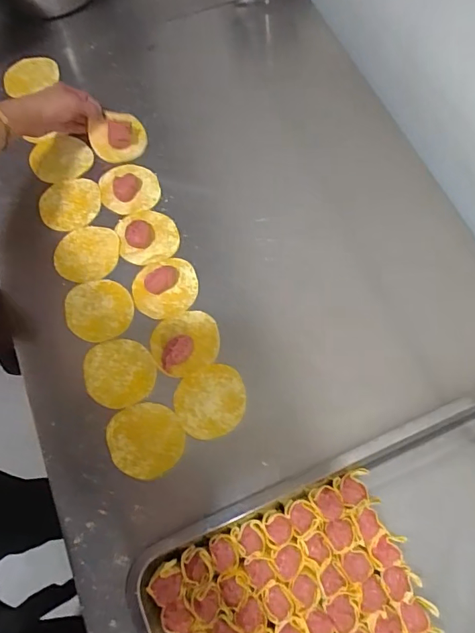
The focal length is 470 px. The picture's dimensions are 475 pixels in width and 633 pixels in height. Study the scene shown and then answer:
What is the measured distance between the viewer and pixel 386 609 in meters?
0.446

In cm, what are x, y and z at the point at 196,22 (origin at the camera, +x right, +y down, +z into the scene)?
(-7.2, -51.5, 81.8)

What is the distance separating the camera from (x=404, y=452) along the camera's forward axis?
1.700 ft

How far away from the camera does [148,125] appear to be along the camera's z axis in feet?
2.391

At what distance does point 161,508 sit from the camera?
502 millimetres

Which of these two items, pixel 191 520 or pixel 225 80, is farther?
pixel 225 80

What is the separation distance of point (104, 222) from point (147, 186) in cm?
7.9

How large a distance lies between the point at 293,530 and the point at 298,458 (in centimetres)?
8.1

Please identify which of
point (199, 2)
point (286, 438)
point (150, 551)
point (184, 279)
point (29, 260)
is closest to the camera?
point (150, 551)

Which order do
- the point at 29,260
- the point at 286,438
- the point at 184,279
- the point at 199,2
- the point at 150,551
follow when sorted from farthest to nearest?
the point at 199,2 → the point at 29,260 → the point at 184,279 → the point at 286,438 → the point at 150,551

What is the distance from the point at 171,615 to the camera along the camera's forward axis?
44.0 centimetres

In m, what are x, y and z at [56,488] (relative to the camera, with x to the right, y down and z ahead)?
(-0.202, 0.191, 0.520)

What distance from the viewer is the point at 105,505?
1.664 ft

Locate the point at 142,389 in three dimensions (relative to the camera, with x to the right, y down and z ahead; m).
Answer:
(-0.112, 0.086, 0.553)

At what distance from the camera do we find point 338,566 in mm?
460

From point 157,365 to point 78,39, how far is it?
59.0 centimetres

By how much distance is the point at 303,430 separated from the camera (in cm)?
55.9

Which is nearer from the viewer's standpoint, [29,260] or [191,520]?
[191,520]

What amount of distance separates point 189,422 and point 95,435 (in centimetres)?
10.9

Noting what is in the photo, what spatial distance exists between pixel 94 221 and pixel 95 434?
289mm

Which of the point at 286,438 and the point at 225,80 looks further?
the point at 225,80

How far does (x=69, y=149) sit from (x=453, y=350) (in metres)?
0.632

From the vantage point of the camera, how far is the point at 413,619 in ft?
1.461
